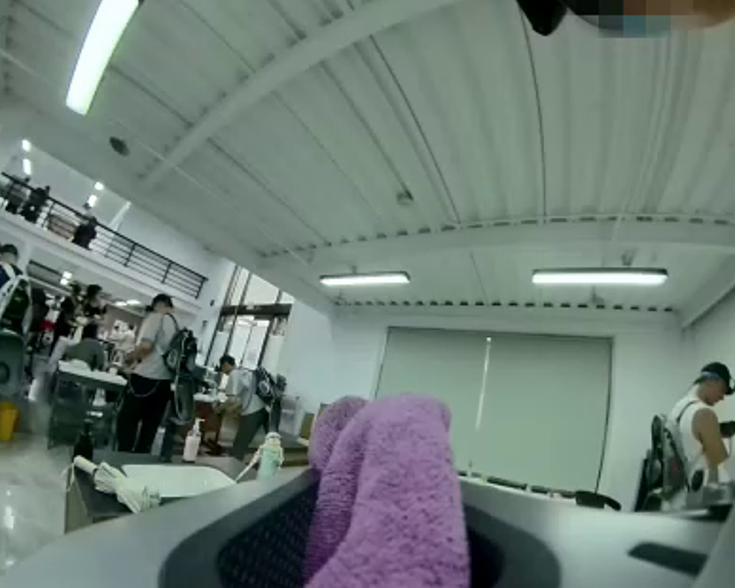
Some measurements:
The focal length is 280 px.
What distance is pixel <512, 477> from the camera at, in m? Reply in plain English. It's 3.19 m away.
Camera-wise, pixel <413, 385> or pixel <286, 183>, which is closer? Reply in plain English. The closer one is pixel <286, 183>.
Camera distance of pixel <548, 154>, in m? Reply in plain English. About 1.70 m from the camera.
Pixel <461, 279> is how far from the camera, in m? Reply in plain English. It's 3.64 m away.
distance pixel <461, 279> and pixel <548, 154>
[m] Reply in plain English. roughly 2.08 m
